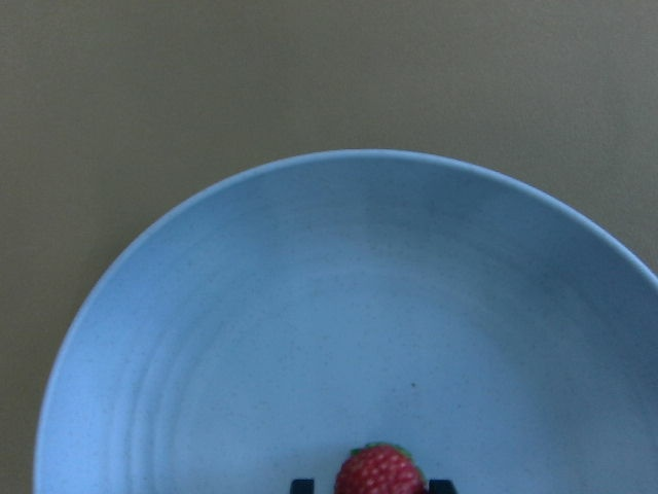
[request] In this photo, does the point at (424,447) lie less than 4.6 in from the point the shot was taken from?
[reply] no
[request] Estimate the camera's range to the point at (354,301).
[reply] roughly 171 mm
